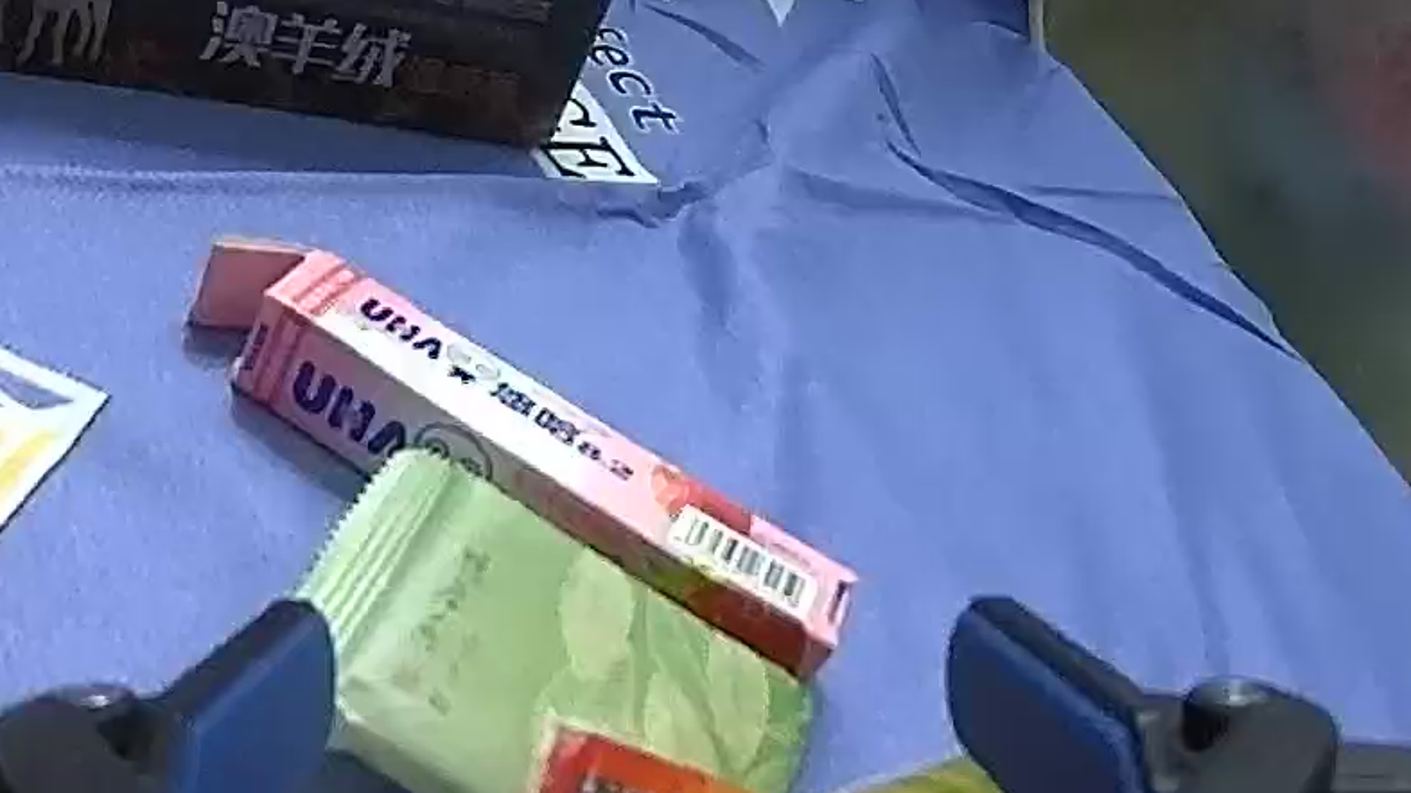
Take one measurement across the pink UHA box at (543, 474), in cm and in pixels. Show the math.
Real size ≈ 11.7 cm
Opposite edges: (263, 313), (837, 644)
Apparent size = √((837 - 263)² + (644 - 313)²) = 663 px
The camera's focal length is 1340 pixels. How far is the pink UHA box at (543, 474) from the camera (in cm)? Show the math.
Distance from the camera = focal length · real size / apparent size = 1340 · 11.7 / 663 = 23.6 cm
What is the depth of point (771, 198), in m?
0.359
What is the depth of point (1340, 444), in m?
0.456
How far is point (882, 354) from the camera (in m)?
0.342
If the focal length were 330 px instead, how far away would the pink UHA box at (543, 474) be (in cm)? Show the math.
Distance from the camera = focal length · real size / apparent size = 330 · 11.7 / 663 = 5.8 cm
